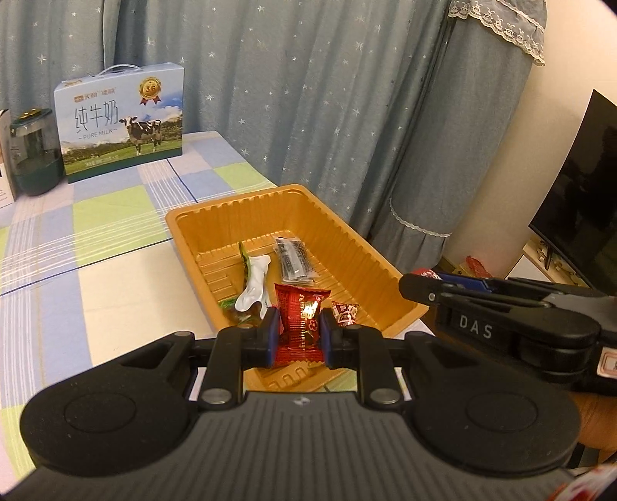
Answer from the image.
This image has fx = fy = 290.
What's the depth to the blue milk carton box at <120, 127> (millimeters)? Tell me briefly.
It's about 465mm away.
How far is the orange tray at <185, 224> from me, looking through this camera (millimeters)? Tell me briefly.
Close to 354mm.
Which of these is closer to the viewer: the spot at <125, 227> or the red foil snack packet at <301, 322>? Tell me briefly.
The nearer one is the red foil snack packet at <301, 322>.
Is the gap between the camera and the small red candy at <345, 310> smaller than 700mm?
yes
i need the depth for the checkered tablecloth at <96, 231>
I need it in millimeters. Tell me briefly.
It's 373mm away.
